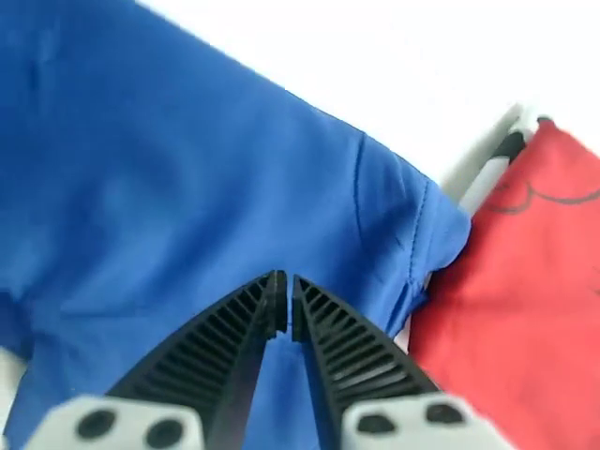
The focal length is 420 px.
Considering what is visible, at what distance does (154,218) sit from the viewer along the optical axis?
0.182 metres

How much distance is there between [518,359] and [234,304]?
137 millimetres

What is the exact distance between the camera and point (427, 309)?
0.188 meters

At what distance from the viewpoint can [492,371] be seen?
0.601ft

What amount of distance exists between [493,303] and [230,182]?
128mm

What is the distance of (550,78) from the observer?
0.257m

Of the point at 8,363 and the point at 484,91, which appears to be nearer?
the point at 8,363

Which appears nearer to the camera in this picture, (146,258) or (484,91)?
(146,258)

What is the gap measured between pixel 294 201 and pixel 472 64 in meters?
0.135

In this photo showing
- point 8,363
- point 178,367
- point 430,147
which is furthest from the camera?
point 430,147

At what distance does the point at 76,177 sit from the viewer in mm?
177

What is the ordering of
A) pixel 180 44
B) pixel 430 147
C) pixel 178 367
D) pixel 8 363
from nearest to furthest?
pixel 178 367
pixel 8 363
pixel 180 44
pixel 430 147

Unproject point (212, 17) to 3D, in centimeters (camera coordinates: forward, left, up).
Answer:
(20.1, 4.6, 9.9)

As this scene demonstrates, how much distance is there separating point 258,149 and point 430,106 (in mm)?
100

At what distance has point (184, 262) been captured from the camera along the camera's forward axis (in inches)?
7.24

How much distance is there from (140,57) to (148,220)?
0.241ft

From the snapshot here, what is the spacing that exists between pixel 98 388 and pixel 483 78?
0.813 ft

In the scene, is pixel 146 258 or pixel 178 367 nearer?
pixel 178 367

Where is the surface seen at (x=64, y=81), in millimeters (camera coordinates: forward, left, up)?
(180, 104, 61)

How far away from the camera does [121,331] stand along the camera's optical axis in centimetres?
17.5

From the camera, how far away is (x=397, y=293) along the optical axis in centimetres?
19.2

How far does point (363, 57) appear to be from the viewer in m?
0.222

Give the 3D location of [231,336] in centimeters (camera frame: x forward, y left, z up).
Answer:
(10.3, 1.9, -2.7)
